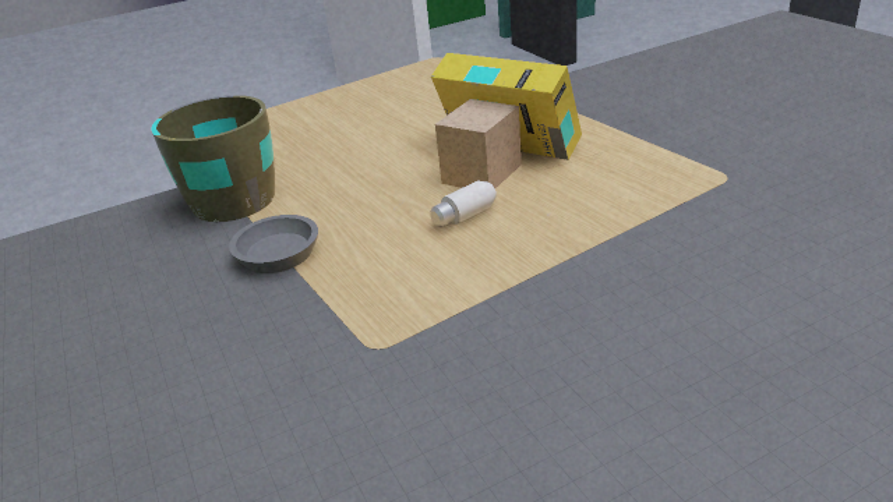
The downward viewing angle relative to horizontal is 33°.
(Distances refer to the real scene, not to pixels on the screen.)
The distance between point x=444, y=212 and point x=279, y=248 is 12.0 centimetres.
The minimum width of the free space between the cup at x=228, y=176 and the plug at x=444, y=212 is 13.9 centimetres.
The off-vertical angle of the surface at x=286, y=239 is 88°.
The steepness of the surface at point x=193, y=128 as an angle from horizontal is 86°.
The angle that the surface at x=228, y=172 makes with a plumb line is 6°.
